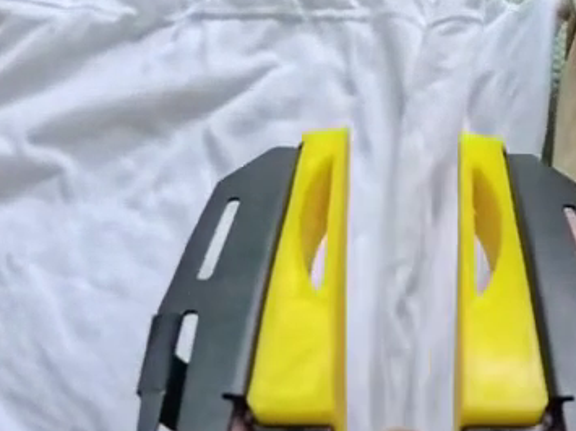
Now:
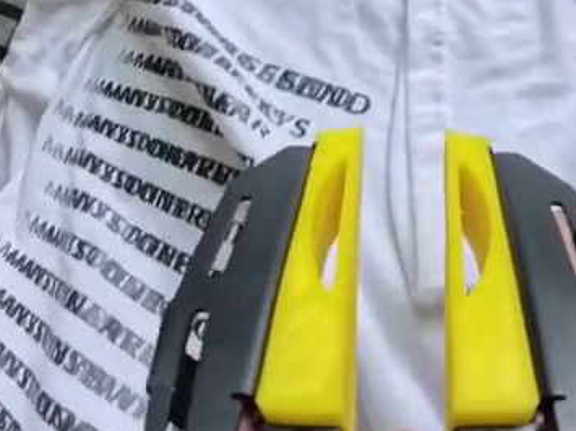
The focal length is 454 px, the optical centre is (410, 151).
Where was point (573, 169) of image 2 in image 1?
hidden
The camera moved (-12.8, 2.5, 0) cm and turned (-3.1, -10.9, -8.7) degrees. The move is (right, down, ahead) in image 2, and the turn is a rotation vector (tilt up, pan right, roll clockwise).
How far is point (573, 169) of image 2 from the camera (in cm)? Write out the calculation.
Match in image 1: hidden, so can't triangulate
Depth by eye ≈ 23.6 cm
